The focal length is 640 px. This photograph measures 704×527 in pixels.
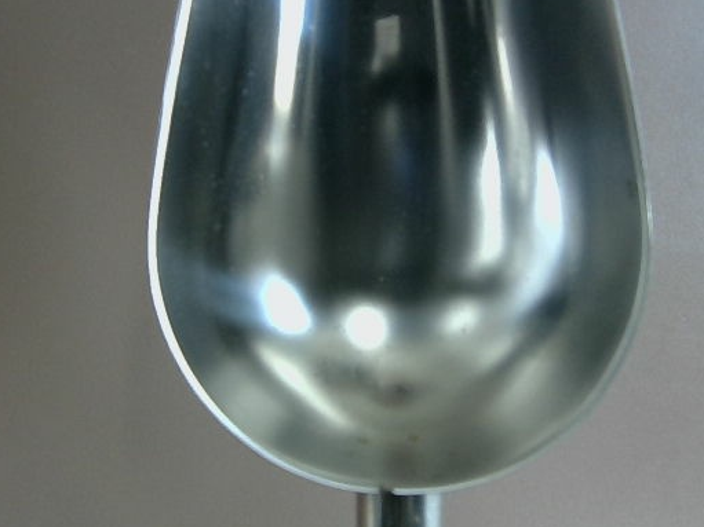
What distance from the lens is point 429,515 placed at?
0.392 feet

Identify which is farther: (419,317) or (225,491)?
(225,491)

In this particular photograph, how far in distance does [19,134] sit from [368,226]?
0.13 m

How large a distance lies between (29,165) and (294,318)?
0.412 ft

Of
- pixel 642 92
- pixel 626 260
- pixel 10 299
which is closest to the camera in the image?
pixel 626 260

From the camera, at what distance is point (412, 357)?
5.63 inches

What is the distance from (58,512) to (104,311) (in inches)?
3.21

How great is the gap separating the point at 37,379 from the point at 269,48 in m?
0.16

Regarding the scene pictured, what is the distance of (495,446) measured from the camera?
0.13 metres

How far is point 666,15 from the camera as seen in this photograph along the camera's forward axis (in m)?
0.24

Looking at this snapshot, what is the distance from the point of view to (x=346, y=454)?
121 mm

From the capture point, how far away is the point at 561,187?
0.476 feet

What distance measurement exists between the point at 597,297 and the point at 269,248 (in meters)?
0.07

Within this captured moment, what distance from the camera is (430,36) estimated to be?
0.470 feet

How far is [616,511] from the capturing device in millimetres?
303

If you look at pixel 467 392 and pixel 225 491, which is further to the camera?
pixel 225 491

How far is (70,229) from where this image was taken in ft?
0.72

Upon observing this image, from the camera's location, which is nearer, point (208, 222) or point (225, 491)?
point (208, 222)

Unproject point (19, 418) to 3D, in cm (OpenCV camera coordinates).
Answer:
(-12.0, 5.6, 23.1)

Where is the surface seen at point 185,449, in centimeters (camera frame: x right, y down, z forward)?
(-6.4, 7.2, 24.8)

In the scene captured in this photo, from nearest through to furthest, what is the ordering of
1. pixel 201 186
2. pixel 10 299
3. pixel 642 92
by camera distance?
pixel 201 186 < pixel 10 299 < pixel 642 92

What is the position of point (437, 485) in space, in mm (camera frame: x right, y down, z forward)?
(16, 41, 119)
